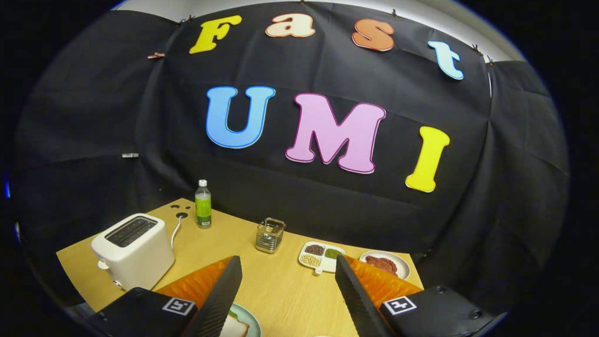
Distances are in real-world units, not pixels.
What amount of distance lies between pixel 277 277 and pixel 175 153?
834mm

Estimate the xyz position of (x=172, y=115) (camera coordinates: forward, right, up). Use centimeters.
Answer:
(82.2, -65.6, 33.3)

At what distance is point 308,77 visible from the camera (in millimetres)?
704

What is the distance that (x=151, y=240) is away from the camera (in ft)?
1.020

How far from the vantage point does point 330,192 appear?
757mm

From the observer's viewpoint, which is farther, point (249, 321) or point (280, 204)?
point (280, 204)

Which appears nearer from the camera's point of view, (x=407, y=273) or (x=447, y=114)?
(x=407, y=273)

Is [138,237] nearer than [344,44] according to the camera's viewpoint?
Yes

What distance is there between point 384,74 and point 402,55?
0.571 feet

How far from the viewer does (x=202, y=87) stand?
2.539 ft

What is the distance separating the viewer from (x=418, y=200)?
0.704m

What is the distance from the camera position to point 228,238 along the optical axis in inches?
24.39

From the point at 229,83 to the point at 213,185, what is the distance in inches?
21.66

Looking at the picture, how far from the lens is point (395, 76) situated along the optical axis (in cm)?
64.5

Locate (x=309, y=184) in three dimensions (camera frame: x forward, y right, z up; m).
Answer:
(0.768, 0.040, -0.072)

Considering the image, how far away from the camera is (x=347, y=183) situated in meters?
0.741

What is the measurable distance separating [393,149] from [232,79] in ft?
2.511
